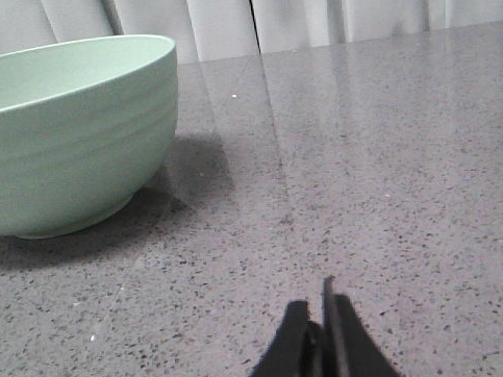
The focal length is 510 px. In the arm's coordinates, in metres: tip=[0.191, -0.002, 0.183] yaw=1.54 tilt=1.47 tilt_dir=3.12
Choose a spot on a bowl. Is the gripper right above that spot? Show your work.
Bowl: pixel (78, 115)
Where the gripper would land: below the image
Offset right in the image ≈ -0.120 m
Offset up in the image ≈ 0.163 m
Image right, in the arm's axes = (cos(yaw), sin(yaw)) = (cos(1.54), sin(1.54)) = (0.031, 1.000)
Image up, in the arm's axes = (-sin(yaw), cos(yaw)) = (-1.000, 0.031)
Move = offset right · image right + offset up · image up = -0.120 · (0.031, 1.000) + 0.163 · (-1.000, 0.031) = (-0.167, -0.115) m
Target = tip + move = (0.191, -0.002) + (-0.167, -0.115) = (0.024, -0.117) m
Distance to move = √((-0.167)² + (-0.115)²) = 0.203 m
Lined up (within 0.02 m)? 0.203 ≥ 0.02, so no
